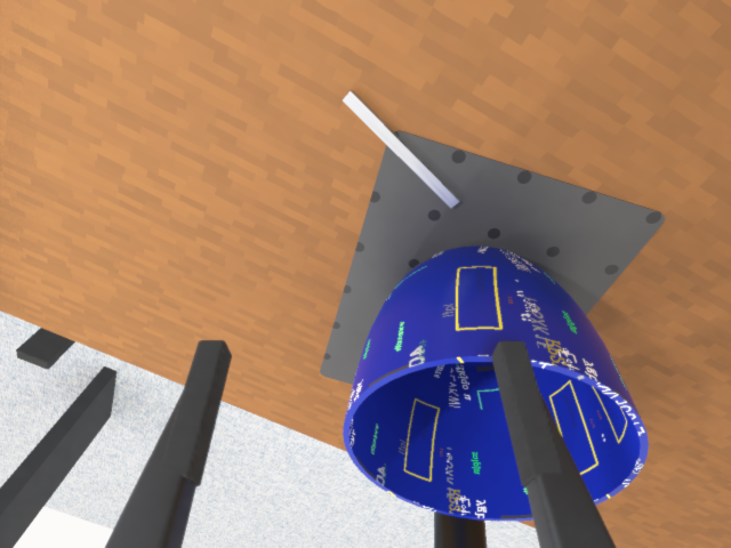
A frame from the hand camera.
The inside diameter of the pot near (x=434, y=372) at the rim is 212 mm.
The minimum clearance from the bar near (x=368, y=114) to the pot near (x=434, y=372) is 42 mm.
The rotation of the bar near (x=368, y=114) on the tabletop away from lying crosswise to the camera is 42 degrees.
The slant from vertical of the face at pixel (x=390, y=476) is 0 degrees.
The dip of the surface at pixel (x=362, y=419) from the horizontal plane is 88 degrees.
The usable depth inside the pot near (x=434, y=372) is 160 mm.
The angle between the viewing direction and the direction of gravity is 38 degrees.
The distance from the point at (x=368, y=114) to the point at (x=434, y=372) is 299 mm.
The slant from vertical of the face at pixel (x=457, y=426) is 8 degrees.
